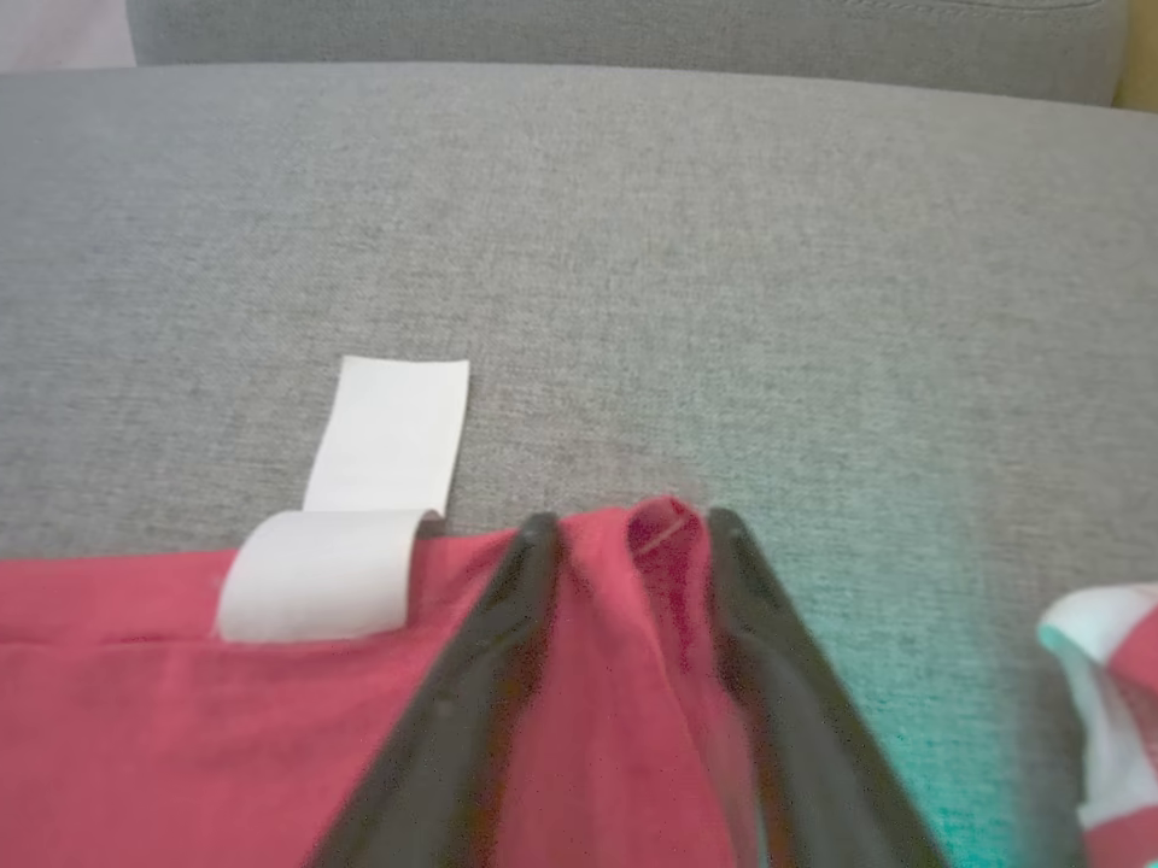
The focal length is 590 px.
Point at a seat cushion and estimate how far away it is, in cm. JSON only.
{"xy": [993, 46], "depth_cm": 27.6}
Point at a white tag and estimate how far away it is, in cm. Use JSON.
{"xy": [317, 576], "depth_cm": 9.1}
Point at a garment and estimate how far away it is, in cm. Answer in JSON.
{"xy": [82, 737], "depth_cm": 8.7}
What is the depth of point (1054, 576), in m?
0.105
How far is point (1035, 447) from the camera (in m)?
0.118
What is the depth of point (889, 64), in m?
0.279
